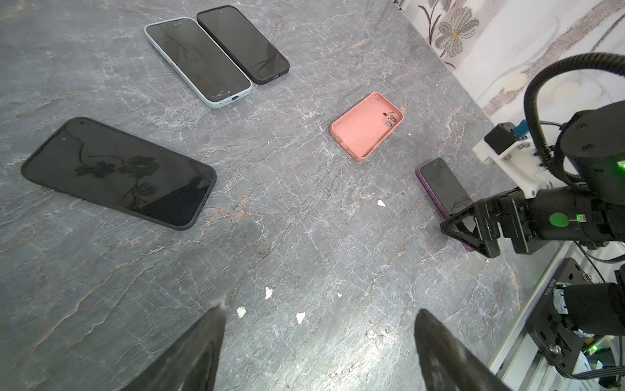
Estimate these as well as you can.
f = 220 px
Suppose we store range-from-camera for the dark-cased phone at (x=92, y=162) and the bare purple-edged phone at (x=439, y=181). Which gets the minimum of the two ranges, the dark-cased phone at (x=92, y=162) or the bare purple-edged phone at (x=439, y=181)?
the dark-cased phone
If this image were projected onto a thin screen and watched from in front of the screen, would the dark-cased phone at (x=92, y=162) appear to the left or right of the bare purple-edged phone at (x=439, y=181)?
left
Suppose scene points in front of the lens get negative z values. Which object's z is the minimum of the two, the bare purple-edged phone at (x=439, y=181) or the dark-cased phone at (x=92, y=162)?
the bare purple-edged phone
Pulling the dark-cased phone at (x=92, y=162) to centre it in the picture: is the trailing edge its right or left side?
left
